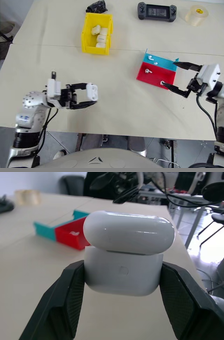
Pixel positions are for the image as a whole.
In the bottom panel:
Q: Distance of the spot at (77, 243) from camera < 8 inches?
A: nope
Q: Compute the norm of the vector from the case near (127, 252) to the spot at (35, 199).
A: 31.6 inches
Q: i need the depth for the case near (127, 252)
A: 3.3 inches
